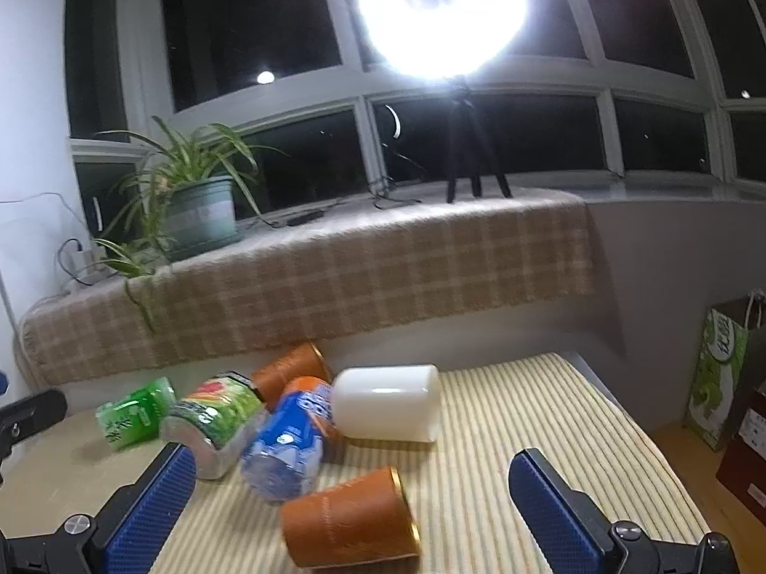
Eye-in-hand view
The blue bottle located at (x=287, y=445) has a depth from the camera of 30.6 centimetres.
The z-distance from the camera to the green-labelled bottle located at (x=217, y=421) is 34.6 centimetres.
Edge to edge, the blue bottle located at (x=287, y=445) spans 6.2 centimetres.
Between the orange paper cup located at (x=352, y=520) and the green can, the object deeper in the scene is the green can.
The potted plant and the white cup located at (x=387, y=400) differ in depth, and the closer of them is the white cup.
